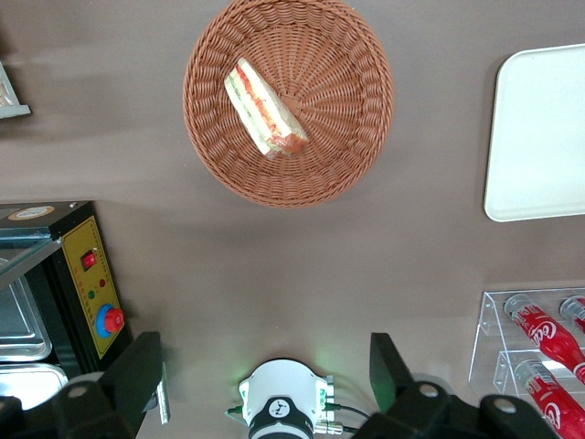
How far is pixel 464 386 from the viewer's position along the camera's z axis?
0.764 metres

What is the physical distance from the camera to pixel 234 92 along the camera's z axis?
48.2cm

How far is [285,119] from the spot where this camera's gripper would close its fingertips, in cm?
34.4

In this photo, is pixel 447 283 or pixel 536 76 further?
pixel 447 283

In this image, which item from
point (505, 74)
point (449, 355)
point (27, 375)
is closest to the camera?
point (505, 74)

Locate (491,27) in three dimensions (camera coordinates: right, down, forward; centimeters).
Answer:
(27.8, -27.8, 49.9)

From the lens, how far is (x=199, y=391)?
781 millimetres

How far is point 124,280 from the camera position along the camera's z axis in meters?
0.670

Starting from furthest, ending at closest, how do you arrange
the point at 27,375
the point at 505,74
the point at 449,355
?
1. the point at 449,355
2. the point at 27,375
3. the point at 505,74

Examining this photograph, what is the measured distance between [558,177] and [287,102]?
0.460m

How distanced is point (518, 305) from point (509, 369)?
13.2 cm

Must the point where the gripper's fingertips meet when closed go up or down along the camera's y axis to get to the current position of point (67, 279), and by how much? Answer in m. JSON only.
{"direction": "down", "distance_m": 0.032}

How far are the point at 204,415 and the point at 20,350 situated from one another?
40.5cm

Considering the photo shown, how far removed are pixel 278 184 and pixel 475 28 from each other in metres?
0.360

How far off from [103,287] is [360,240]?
46.6cm

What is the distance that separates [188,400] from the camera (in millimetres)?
791

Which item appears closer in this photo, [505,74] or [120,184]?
[505,74]

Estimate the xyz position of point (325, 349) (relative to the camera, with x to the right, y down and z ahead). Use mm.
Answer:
(63, 258, 728)

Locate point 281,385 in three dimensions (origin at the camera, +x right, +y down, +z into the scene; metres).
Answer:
(-0.025, 0.307, 0.674)

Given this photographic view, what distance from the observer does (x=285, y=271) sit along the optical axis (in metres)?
0.658

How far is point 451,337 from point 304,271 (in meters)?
0.333

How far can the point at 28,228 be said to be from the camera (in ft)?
1.627

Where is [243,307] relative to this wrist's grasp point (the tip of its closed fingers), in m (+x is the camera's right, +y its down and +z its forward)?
(-0.088, 0.110, 0.527)

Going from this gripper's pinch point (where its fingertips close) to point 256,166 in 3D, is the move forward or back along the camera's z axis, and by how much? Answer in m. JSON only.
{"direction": "forward", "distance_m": 0.402}

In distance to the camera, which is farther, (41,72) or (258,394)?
(258,394)

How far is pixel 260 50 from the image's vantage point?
1.641 ft

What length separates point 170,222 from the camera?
0.622m
